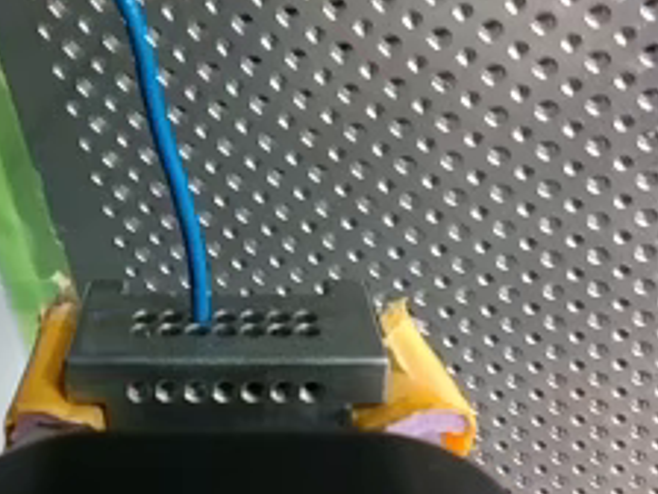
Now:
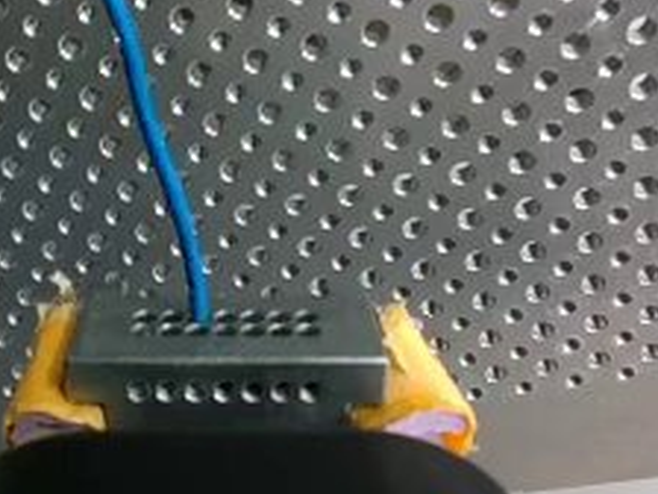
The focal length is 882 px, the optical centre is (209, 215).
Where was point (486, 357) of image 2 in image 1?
[556, 471]
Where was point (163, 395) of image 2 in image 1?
moved
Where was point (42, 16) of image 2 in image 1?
[278, 223]
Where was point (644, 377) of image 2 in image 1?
out of view
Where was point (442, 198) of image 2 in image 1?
[538, 364]
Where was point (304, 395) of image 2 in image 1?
moved
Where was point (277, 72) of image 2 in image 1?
[433, 275]
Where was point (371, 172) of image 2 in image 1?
[490, 342]
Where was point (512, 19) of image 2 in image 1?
[603, 265]
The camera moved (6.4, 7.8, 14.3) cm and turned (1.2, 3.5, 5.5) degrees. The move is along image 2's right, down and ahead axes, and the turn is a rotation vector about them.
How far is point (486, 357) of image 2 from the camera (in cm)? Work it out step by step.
Same point in image 1: (556, 471)
Lens distortion: small
With the camera's turn undone = (556, 471) rotated by (-1.2, -3.5, -5.5) degrees = (520, 454)
Parallax in y = 454 - 357 = 97 px
Pixels from centre = 454 - 215 = 239 px
Depth = (focal length * move down - pixels from centre * move ahead) / parallax = (882 * 7.8 - 239 * 14.3) / 97 = (6879.6 - 3417.7) / 97 = 3461.9 / 97 = 35.7 cm
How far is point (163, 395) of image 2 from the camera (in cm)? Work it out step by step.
Same point in image 1: it moved, so can't triangulate
Depth by eye ~ 11.4 cm
